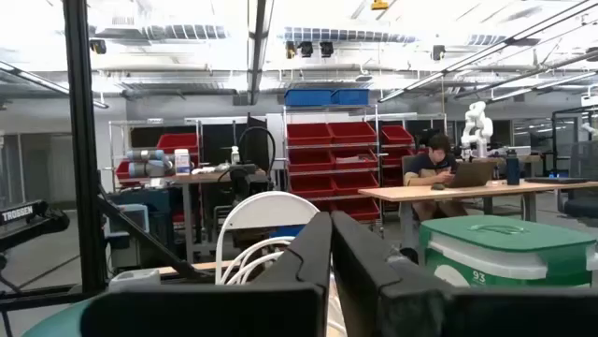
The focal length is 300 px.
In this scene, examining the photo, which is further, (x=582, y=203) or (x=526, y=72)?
(x=526, y=72)

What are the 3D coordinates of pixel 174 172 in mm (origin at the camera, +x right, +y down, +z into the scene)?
(-1063, 18, 2544)

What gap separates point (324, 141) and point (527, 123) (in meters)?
3.76

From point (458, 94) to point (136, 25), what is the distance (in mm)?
4806

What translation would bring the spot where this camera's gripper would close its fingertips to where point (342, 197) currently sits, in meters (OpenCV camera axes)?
(0.497, 0.301, 3.560)

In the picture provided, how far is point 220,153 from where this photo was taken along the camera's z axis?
4343mm

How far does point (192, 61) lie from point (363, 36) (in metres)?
2.44

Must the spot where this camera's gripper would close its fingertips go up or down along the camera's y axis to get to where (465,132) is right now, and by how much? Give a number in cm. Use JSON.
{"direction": "up", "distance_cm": 41.8}

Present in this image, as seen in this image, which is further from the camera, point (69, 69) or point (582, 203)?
point (582, 203)

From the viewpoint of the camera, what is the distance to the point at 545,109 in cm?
505.4

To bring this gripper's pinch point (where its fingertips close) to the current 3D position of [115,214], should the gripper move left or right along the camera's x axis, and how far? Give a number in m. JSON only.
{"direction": "left", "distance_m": 0.435}

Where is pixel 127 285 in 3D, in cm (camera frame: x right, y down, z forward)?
(-36.6, 24.3, 63.5)

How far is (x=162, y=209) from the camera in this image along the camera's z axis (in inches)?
93.50

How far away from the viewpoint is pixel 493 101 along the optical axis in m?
4.95

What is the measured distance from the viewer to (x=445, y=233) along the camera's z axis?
36.7cm

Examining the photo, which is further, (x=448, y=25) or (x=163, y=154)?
(x=448, y=25)

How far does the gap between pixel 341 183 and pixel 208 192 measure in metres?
1.56

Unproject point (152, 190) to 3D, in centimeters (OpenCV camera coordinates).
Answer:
(-114.9, 15.5, 234.5)

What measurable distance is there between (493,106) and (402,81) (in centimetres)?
165.6

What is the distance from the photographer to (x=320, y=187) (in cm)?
370.2

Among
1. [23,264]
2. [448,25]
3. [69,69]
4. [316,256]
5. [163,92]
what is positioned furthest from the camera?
[163,92]

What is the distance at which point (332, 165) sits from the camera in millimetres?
3678

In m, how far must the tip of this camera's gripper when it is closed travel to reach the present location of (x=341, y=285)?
0.03

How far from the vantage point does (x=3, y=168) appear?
163.54 inches

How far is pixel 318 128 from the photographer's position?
368.2cm

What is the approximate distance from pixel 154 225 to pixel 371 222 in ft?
8.18

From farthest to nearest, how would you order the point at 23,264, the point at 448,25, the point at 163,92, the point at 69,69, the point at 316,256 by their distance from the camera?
the point at 163,92, the point at 448,25, the point at 23,264, the point at 69,69, the point at 316,256
